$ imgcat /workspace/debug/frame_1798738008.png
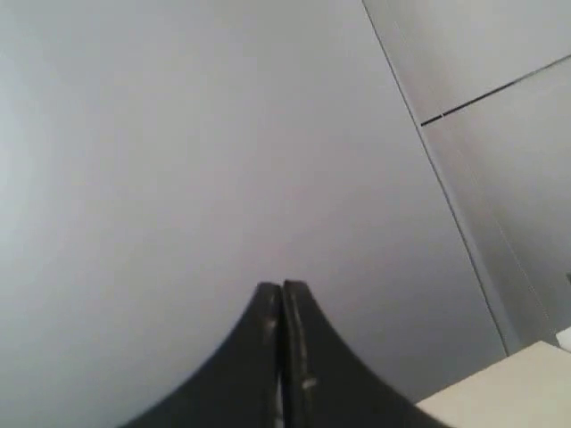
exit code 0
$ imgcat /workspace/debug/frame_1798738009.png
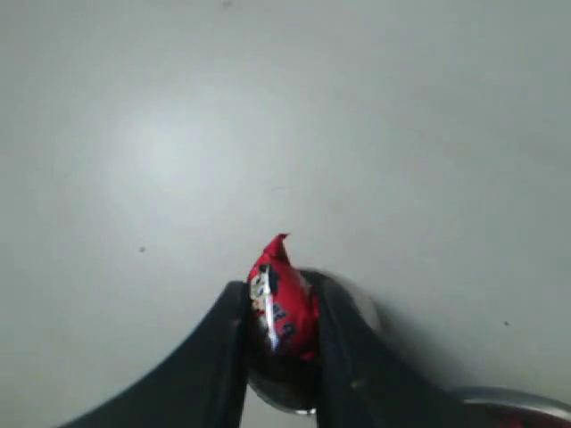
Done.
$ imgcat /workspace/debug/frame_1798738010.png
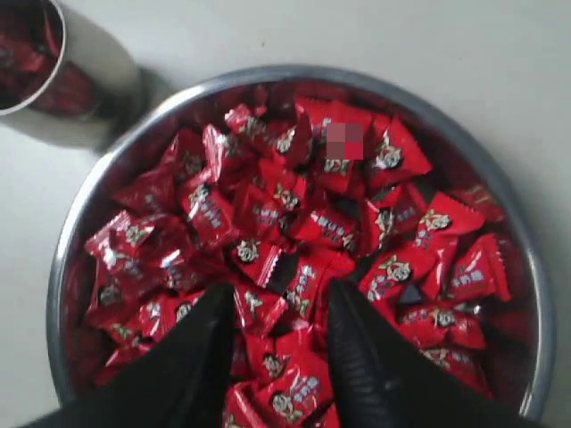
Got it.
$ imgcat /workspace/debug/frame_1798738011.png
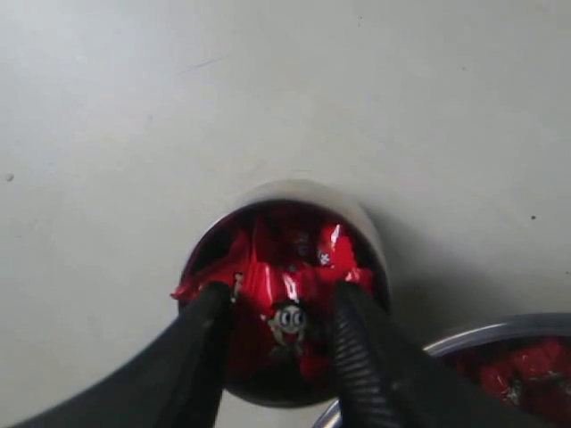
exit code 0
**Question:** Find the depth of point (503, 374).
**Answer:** ~18.0 centimeters

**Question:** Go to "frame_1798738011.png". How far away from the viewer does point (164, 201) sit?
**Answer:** ~21.9 centimeters

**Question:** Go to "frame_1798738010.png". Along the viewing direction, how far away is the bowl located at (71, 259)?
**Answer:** ~22.9 centimeters

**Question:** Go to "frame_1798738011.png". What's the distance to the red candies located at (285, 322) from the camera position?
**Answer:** ~12.8 centimeters

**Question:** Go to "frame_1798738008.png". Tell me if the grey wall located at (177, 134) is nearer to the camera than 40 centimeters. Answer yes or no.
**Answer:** No

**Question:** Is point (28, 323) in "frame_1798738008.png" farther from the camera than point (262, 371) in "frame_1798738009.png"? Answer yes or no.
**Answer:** Yes

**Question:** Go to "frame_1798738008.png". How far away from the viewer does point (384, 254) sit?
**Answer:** ~82.5 centimeters

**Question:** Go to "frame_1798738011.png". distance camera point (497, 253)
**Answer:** ~20.3 centimeters

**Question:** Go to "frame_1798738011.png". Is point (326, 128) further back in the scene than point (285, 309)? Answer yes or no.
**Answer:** Yes

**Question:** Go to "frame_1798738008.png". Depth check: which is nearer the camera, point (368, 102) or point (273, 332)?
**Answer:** Point (273, 332)

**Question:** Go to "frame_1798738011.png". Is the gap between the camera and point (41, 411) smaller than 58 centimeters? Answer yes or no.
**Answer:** Yes

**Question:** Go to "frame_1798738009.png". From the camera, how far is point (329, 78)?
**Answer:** ~33.4 centimeters

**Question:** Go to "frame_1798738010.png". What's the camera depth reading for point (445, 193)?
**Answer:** ~21.8 centimeters

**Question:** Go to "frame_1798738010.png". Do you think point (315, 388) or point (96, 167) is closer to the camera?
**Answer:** Point (315, 388)

